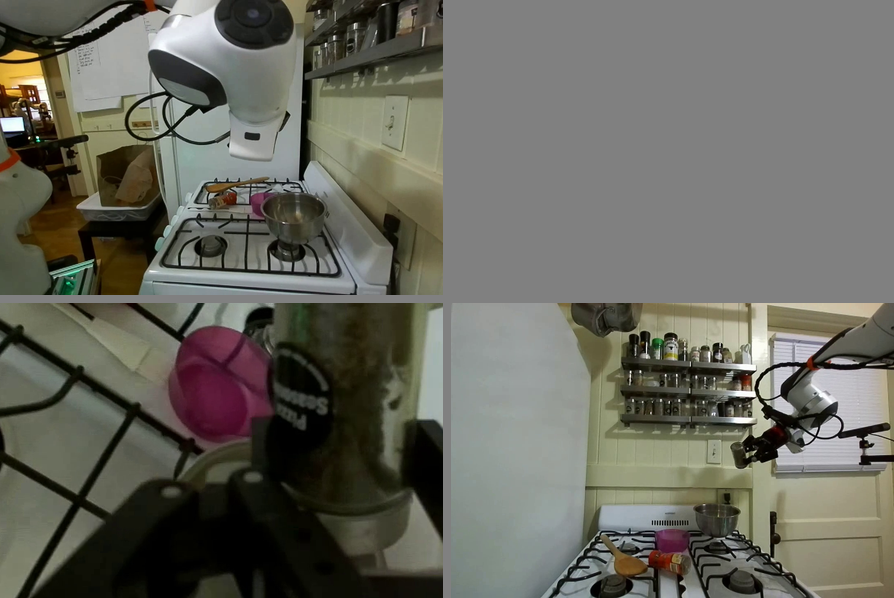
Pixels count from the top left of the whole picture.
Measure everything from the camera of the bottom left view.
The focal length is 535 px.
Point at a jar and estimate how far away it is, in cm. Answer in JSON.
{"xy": [349, 343], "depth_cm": 13.3}
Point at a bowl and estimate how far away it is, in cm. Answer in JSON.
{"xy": [211, 454], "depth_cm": 38.2}
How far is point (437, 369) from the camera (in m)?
0.648
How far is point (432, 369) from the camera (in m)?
0.653
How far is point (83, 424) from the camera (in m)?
0.473
